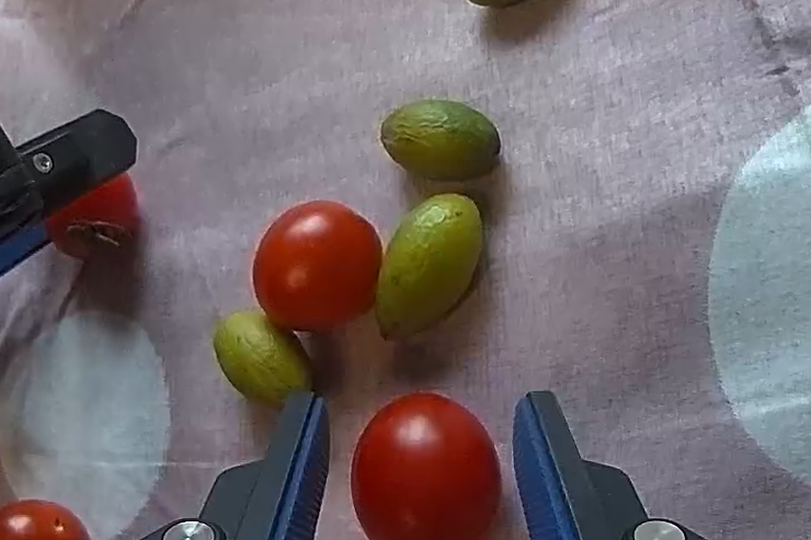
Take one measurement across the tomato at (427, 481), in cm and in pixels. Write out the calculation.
Real size ≈ 2.6 cm
Edge pixels: (351, 481), (500, 481)
Size in pixels = 500 - 351 = 149 px
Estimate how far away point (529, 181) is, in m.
0.15
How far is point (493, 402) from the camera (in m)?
0.13
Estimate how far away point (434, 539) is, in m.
0.11
